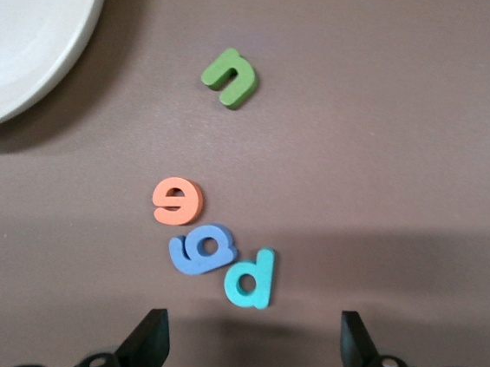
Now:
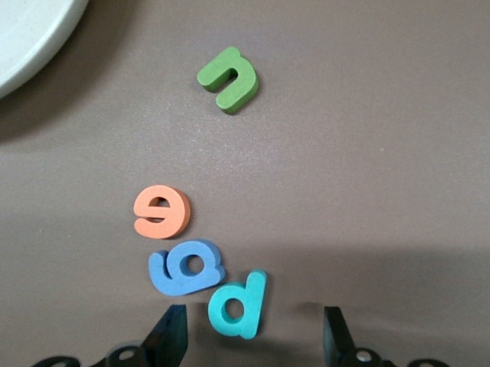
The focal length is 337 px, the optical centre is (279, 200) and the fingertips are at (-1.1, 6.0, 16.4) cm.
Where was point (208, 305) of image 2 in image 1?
[224, 281]
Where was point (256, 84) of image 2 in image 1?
[255, 81]
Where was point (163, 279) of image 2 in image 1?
[183, 260]
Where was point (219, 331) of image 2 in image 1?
[235, 303]
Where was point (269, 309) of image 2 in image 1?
[279, 281]
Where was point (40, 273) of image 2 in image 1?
[73, 262]
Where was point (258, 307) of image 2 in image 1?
[268, 280]
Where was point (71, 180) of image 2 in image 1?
[94, 178]
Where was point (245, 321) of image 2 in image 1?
[257, 293]
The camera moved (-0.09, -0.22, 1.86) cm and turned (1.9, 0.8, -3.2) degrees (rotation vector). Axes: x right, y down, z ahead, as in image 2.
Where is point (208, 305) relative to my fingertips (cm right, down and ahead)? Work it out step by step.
Same point in image 1: (224, 281)
Lens distortion: small
Corrected for the turn = (224, 281) rotated by (-1.9, -0.8, 3.2) degrees = (214, 290)
Shift in y = 290 - 305 = -15 px
Pixels from centre = 290 - 200 = 90 px
Depth = (focal length · move down - pixels from centre · move ahead) / shift = (337 · (-0.22) - 90 · 1.86) / (-15) = (-74.14 - 167.4) / (-15) = -241.54 / (-15) = 16.1 cm
Right of the camera = (x - centre x) · depth / focal length = (208 - 279) · 16.1 / 337 = -3.4 cm
Down from the camera = (y - centre y) · depth / focal length = (305 - 200) · 16.1 / 337 = 5.0 cm
From the fingertips = (right, down, depth) - fingertips = (-3.4, 5.0, 16.1) - (-1.1, 6.0, 16.4) = (-2.3, -1.0, -0.3) cm
If I closed now, would that point be between the fingertips? maybe
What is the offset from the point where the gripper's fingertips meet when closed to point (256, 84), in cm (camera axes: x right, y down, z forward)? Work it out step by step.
Same point in image 1: (255, 81)
Lens distortion: small
Corrected for the turn = (255, 81) rotated by (-1.9, -0.8, 3.2) degrees = (257, 92)
Shift in y = 92 - 84 = 8 px, too small to triangulate
Depth ≈ 15.8 cm
Right of the camera = (x - centre x) · depth / focal length = (256 - 279) · 15.8 / 337 = -1.1 cm
Down from the camera = (y - centre y) · depth / focal length = (84 - 200) · 15.8 / 337 = -5.4 cm
From the fingertips = (right, down, depth) - fingertips = (-1.1, -5.4, 15.8) - (-1.1, 6.0, 16.4) = (0.0, -11.4, -0.6) cm
If I closed now, would that point be between the fingertips? no
